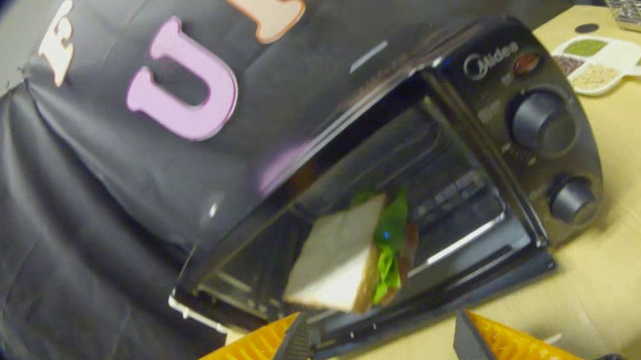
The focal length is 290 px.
Check which of the black toaster oven at pixel <520, 126> and the white divided dish at pixel <597, 64> is farther from the camera.
Answer:
The white divided dish
Need to know the nearer one: point <542, 28> or point <289, 198>.
Answer:
Point <289, 198>
What distance separates point <609, 237> from the camera? (Unit: centimetres)
Answer:
14.7 cm
Depth of point <381, 320> from the viewer? (Unit: centimetres)
Answer:
24.5 cm
Can you tell how far point <349, 130> is from the camera? (Unit: centimetres)
Answer:
13.9 cm
Could you estimate how far point <351, 142> is from the camera? (Unit: centimetres)
Answer:
14.3 cm
